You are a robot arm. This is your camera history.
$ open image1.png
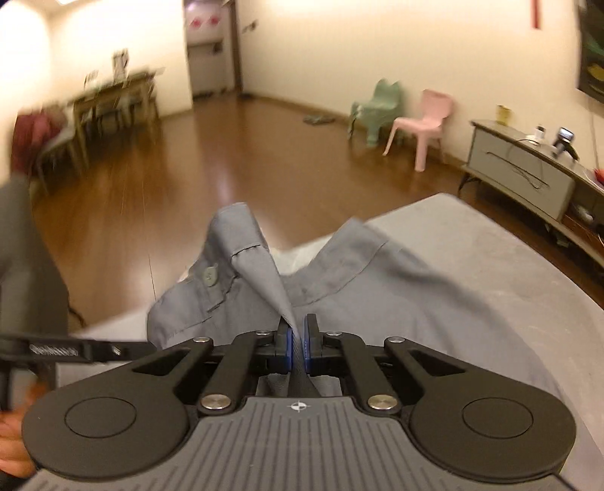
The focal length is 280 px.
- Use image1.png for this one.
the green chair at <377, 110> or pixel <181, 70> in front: the green chair at <377, 110>
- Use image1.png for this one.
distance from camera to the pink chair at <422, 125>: 163.4 cm
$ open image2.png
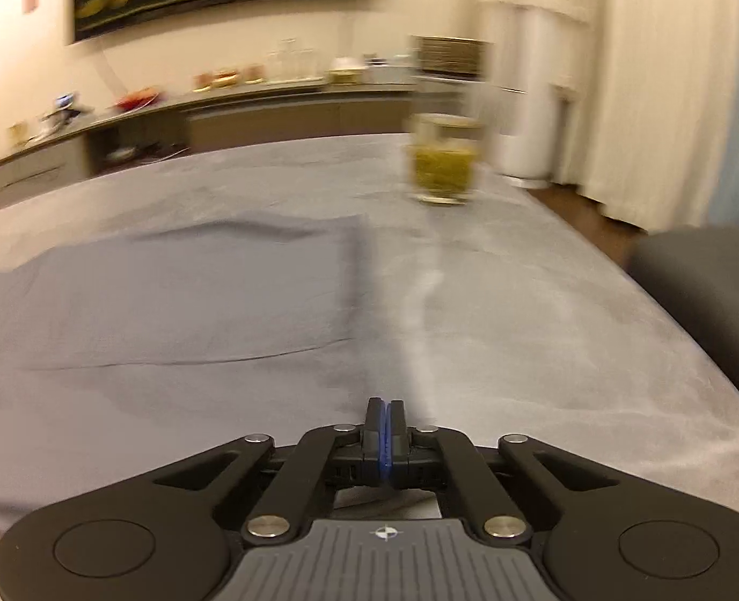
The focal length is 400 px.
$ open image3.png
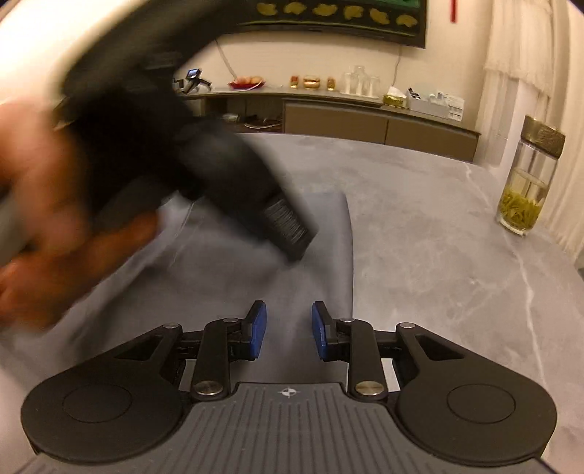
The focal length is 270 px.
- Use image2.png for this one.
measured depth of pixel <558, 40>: 131.2 cm
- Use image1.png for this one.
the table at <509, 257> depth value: 39.0 cm
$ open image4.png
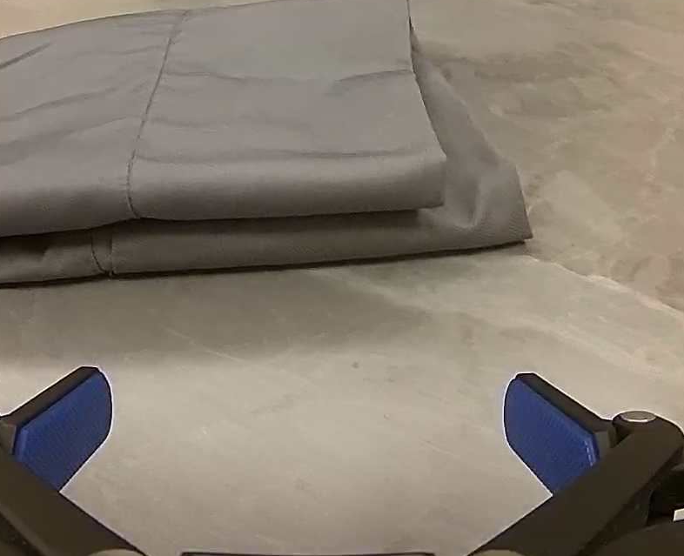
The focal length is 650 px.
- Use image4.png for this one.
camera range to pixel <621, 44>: 45.1 cm
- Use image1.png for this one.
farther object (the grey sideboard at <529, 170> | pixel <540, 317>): the grey sideboard at <529, 170>
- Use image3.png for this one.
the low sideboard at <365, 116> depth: 133.7 cm
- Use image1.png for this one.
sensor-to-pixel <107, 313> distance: 90.4 cm
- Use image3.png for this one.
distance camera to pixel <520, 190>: 27.0 cm
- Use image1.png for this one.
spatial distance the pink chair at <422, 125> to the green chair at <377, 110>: 36.2 cm
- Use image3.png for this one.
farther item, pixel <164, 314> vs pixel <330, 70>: pixel <330, 70>
